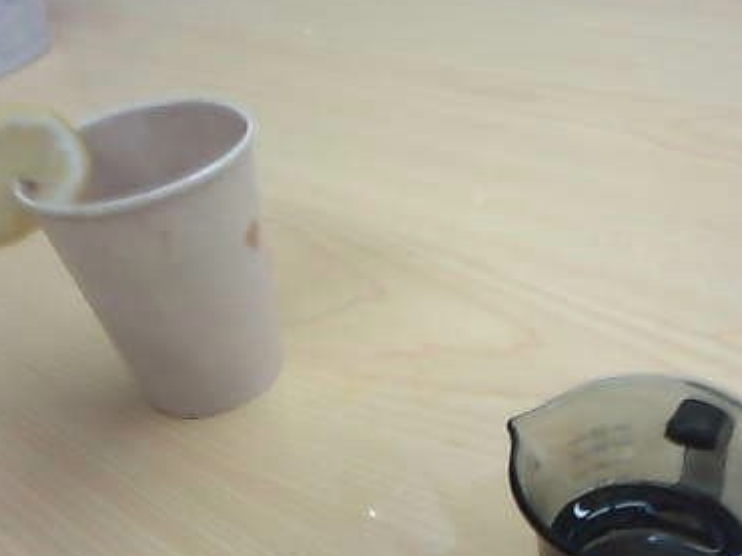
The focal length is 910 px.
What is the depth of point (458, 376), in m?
0.323
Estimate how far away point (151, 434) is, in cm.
32.0
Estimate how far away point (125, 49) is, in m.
0.671
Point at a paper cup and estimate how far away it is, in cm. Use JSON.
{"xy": [165, 249], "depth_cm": 27.5}
